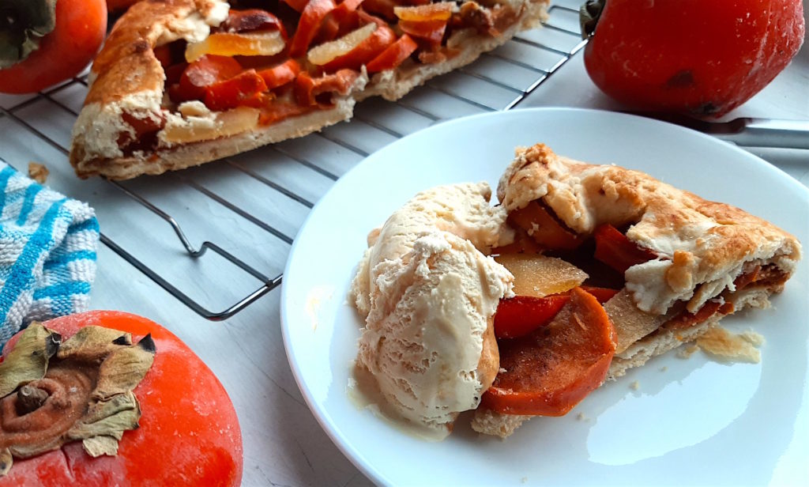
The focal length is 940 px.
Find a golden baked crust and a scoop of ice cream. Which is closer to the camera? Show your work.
Golden baked crust: pixel (661, 229), depth: about 31.4 cm
Scoop of ice cream: pixel (434, 305), depth: about 27.3 cm
Comparison: 27.3 < 31.4
Closer to the camera: scoop of ice cream
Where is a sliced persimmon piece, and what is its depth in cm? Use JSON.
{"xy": [555, 360], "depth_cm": 29.1}
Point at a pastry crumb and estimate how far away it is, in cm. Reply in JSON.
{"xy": [731, 345], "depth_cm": 31.8}
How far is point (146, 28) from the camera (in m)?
0.417
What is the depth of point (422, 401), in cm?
28.1
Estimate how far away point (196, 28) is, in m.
0.423
